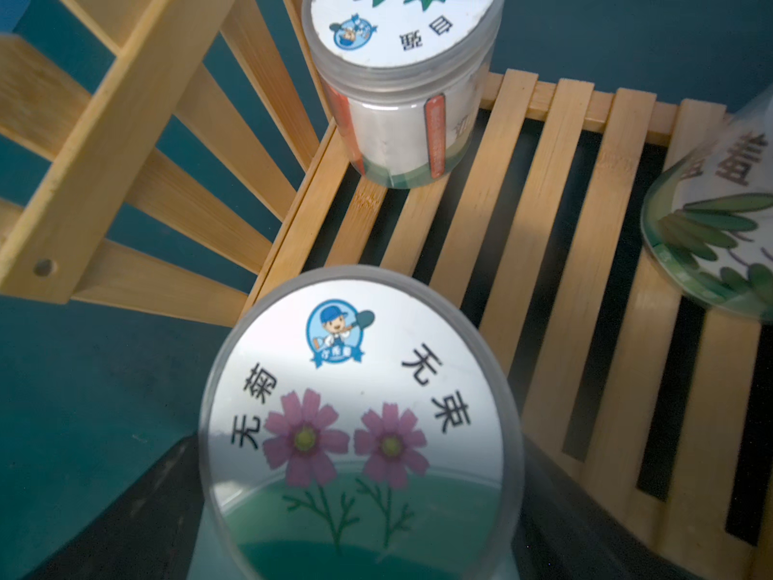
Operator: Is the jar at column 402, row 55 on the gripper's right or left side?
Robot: Right.
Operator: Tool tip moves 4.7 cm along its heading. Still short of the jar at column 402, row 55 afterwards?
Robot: Yes.
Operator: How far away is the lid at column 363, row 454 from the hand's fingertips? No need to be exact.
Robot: 0.02 m.
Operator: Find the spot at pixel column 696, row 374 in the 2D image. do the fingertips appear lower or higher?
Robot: Lower.
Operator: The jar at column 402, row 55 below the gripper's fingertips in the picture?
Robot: No.
